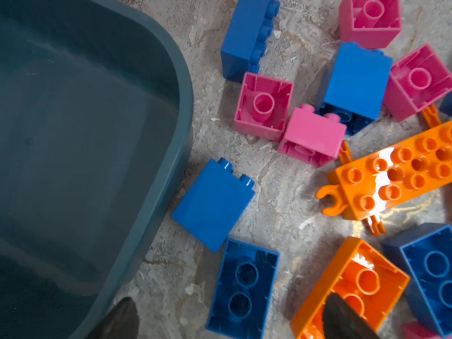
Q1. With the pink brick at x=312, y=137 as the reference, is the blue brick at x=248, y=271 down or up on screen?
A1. Down.

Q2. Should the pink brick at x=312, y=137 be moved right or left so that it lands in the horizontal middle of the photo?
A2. Left.

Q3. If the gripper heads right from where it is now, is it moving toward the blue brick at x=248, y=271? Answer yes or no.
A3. Yes.

